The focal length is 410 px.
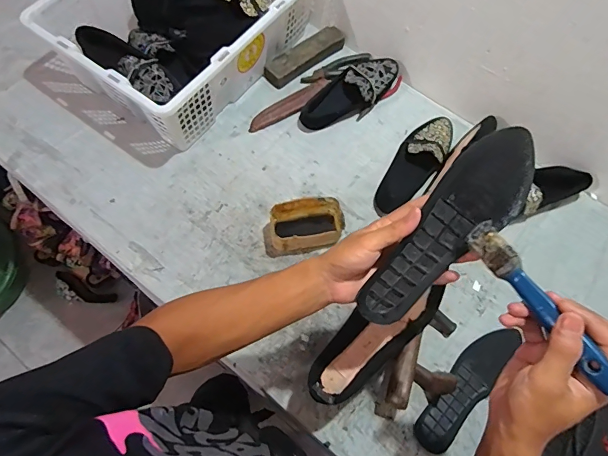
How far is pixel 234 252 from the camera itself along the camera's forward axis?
29.24 inches

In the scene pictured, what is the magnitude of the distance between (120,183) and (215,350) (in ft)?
1.57

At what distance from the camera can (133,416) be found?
0.34 meters

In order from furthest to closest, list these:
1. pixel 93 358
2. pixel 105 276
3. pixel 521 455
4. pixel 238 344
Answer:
pixel 105 276 → pixel 238 344 → pixel 93 358 → pixel 521 455

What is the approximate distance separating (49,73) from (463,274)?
3.148 ft

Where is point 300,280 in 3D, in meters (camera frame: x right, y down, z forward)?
(-0.004, 0.054, 0.419)

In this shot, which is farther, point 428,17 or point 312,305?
point 428,17

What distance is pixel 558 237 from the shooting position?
0.79 m

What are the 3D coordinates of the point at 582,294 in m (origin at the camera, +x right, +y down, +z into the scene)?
(0.504, 0.119, 0.736)

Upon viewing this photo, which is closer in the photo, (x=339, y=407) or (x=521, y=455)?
(x=521, y=455)

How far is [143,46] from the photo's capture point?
0.85 m

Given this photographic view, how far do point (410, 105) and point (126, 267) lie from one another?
660 millimetres

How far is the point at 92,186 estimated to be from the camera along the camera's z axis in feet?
2.54

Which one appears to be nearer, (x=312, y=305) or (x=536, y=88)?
(x=312, y=305)

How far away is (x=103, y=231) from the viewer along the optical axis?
0.73 meters

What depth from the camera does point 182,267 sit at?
72.5 cm

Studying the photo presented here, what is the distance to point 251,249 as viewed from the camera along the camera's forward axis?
746 mm

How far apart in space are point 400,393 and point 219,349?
31.0 cm

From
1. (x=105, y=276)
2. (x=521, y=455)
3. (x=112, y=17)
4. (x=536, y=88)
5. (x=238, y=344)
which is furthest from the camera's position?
(x=105, y=276)

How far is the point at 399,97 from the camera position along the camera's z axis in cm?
89.6

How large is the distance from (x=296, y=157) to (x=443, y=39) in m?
0.36

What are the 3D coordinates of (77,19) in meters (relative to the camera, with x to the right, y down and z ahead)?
(-0.437, -0.403, 0.786)

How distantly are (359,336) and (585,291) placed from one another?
48.5cm
